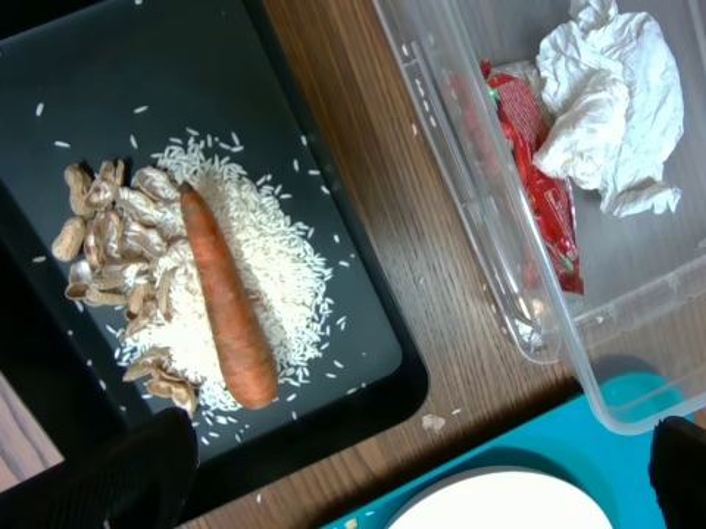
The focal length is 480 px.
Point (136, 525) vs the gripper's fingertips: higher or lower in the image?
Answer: lower
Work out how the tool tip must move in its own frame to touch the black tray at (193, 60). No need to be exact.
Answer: left by 120 mm, up by 60 mm and forward by 197 mm
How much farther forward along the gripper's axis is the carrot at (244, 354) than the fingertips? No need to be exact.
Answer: roughly 137 mm
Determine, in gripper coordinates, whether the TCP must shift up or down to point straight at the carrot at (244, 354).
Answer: down
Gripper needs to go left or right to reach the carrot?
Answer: left
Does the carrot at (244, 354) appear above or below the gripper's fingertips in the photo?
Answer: above
